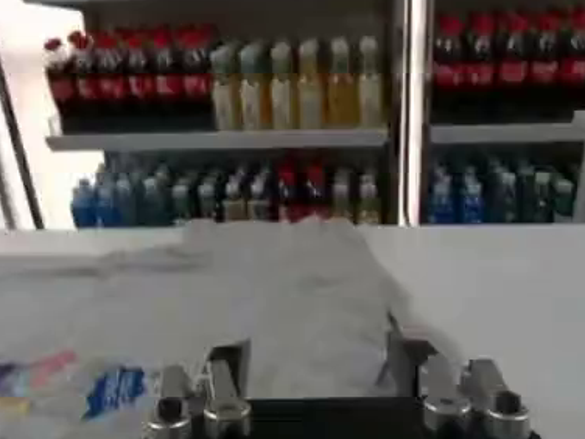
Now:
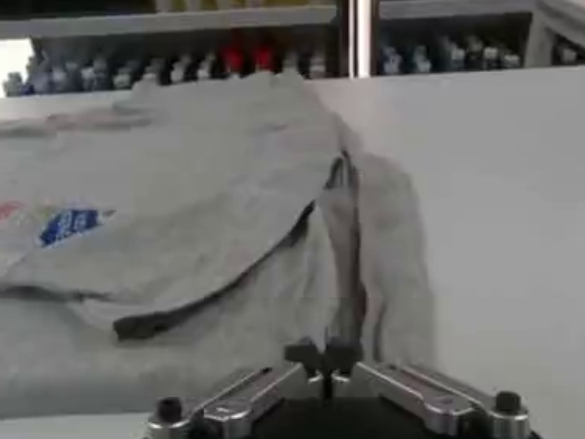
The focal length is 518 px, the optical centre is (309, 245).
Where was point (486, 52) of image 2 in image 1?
[537, 176]
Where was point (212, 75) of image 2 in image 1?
[266, 190]
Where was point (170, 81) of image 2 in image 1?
[224, 199]
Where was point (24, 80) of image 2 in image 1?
[91, 186]
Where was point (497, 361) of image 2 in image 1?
out of view
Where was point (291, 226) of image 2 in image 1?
hidden
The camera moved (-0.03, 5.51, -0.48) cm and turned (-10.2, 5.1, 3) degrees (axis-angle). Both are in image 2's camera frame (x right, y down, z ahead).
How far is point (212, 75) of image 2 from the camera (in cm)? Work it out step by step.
Match in image 1: (266, 190)
Lens distortion: small
Without the rotation = (266, 190) rotated by (10.2, -5.1, -3) degrees = (211, 96)
Parallax in y = 96 − 75 = 21 px
Pixels from centre = 96 − 245 = -149 px
Depth = (focal length × move down − pixels from centre × move ahead) ÷ parallax = (518 × 5.51 − (-149) × (-0.48)) ÷ 21 = (2854.18 − 71.52) ÷ 21 = 2782.66 ÷ 21 = 132.5 cm
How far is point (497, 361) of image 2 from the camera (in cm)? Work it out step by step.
Match in image 1: out of view, so can't triangulate
Estimated depth ≈ 22.5 cm
